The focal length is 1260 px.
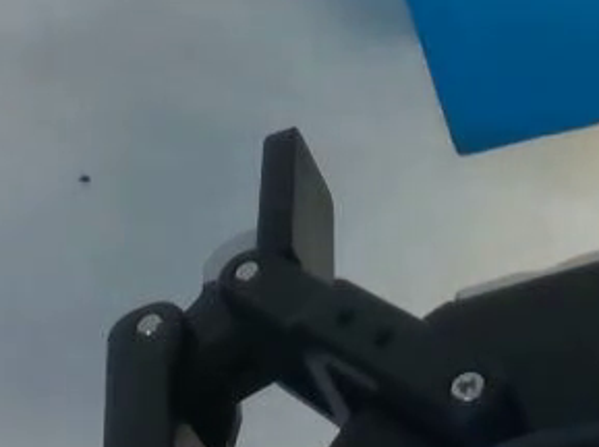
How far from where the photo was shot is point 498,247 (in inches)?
13.25

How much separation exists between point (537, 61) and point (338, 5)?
6.7 cm

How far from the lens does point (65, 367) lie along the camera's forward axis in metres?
0.38

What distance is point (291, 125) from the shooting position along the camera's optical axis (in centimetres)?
31.6

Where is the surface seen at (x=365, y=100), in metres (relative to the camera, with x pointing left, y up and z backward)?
(-0.016, 0.030, -0.311)

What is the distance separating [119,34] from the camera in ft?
1.00

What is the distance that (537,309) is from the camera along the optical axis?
148 mm

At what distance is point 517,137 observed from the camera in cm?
25.3

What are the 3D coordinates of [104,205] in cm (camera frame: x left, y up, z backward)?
(5.2, 0.5, -33.8)

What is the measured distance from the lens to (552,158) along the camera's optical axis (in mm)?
317

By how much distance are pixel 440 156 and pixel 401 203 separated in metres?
0.02

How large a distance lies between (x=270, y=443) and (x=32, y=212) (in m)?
0.11

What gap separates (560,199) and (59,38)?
132 mm

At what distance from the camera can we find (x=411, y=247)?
33.9 cm

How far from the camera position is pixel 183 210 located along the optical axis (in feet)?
1.10

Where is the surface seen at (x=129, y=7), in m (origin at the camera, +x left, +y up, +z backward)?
(0.040, 0.051, -0.300)

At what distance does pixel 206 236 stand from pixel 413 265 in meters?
0.06

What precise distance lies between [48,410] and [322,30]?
16.0 centimetres
